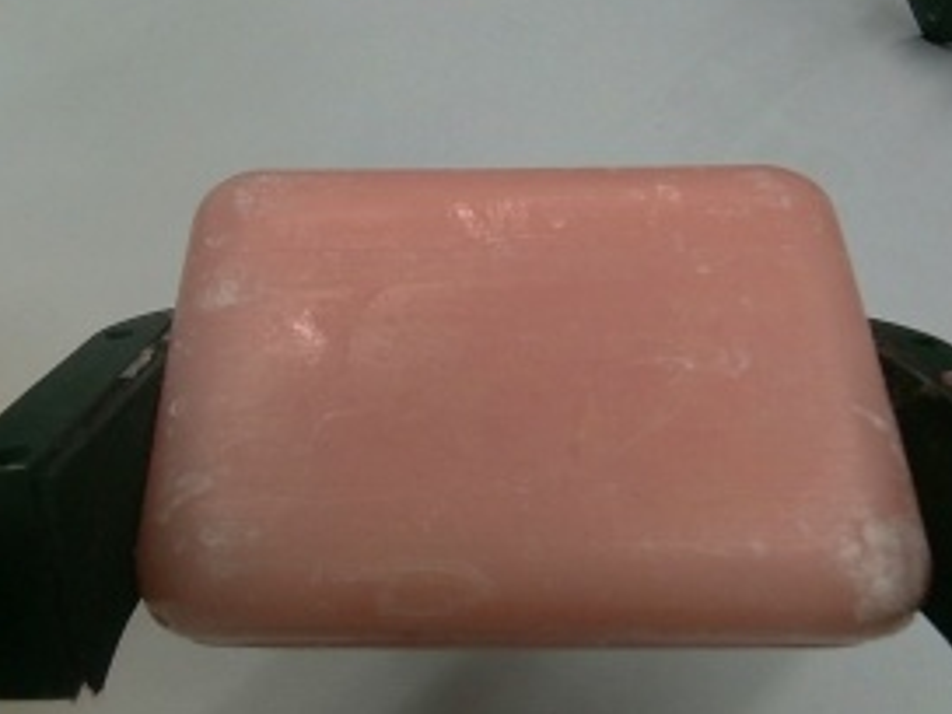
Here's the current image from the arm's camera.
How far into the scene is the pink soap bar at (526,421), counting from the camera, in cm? 7.2
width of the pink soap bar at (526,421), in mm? 48
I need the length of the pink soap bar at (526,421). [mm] 71
